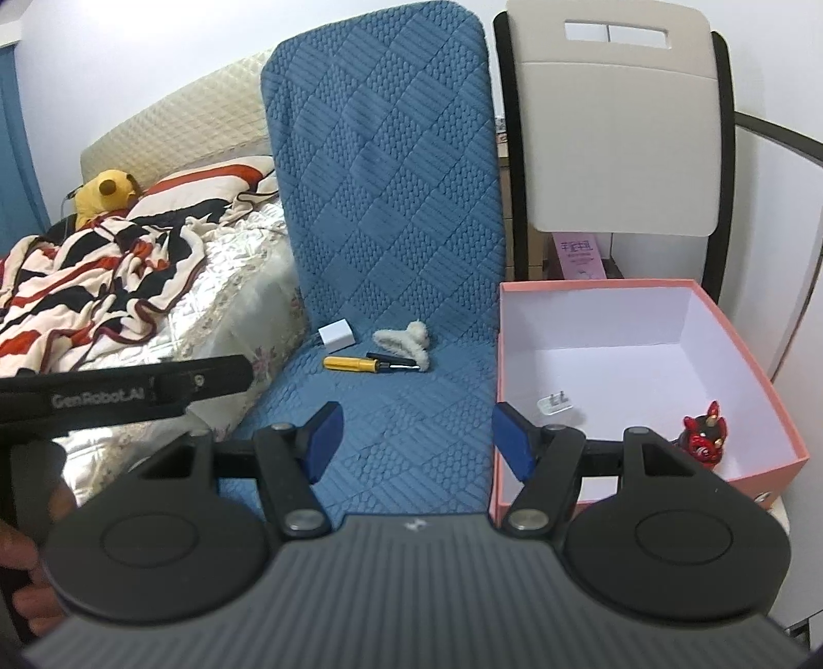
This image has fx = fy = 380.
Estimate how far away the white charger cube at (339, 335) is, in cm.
65.3
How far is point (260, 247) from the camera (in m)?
0.626
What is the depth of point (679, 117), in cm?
34.1
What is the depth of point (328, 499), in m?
0.426
